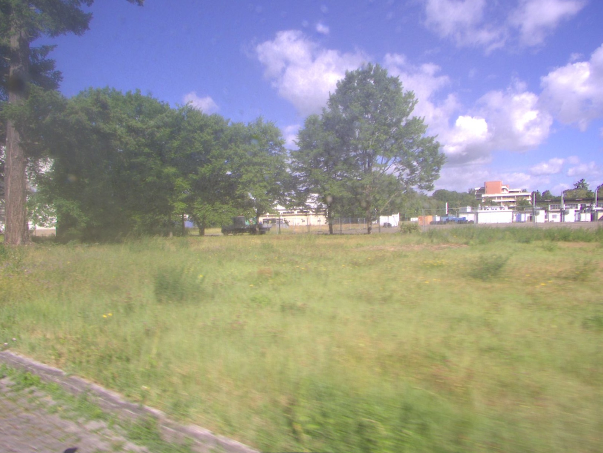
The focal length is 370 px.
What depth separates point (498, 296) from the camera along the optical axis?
691 centimetres

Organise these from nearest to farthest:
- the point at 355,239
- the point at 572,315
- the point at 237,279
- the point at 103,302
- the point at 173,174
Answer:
the point at 572,315
the point at 103,302
the point at 237,279
the point at 355,239
the point at 173,174

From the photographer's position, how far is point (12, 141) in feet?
57.3

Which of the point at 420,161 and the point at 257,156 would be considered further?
the point at 257,156

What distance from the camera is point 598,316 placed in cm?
541

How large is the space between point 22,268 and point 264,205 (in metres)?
20.6

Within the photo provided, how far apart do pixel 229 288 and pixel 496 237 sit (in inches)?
613

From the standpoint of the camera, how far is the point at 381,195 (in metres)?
23.4

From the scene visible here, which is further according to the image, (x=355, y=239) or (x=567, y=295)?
(x=355, y=239)

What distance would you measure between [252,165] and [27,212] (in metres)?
15.8

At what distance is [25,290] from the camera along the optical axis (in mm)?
6518

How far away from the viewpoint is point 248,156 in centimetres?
2967

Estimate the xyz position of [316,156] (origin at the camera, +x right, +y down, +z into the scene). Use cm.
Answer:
(109, -489, 2704)

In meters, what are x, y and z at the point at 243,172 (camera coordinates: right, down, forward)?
(-4.52, -4.05, 28.96)

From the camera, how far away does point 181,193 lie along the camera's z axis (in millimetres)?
34268

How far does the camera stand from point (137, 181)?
34.8m

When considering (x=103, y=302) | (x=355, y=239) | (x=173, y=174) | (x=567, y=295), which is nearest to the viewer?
(x=103, y=302)

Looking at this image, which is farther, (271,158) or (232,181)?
(232,181)

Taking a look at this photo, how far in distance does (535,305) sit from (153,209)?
3069 cm

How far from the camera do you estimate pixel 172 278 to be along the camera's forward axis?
633cm

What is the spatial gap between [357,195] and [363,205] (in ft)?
14.9

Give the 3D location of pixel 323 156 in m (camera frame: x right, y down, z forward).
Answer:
(1.57, -4.86, 26.82)

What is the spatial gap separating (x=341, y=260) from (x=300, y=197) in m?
16.4
